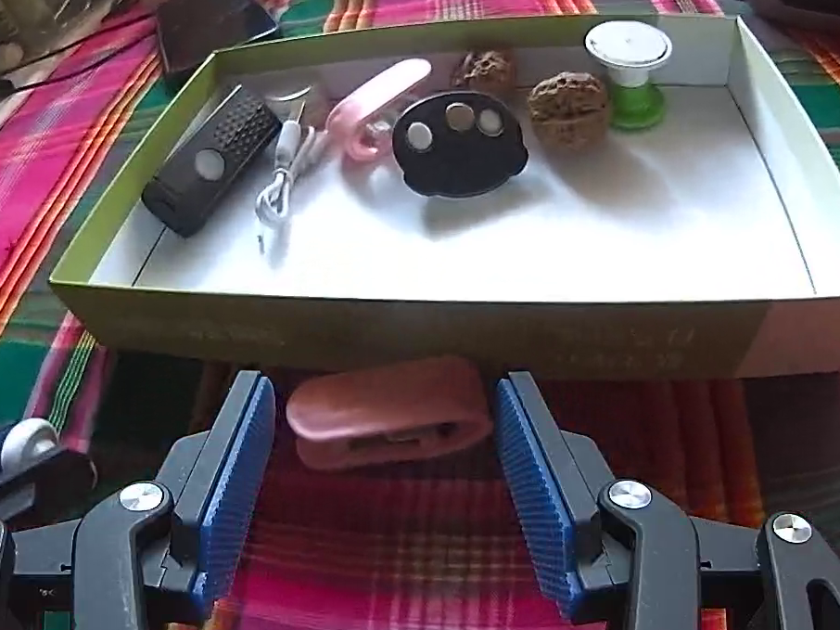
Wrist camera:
[request] Held up as a printed transparency and seen from its printed side, which side of the green spool would the black remote be on, left or right? Format: JSON
[reply] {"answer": "left"}
[request] In the camera image, which way should you not move to go from the green spool toward the black remote, left or right? Format: JSON
[reply] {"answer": "right"}
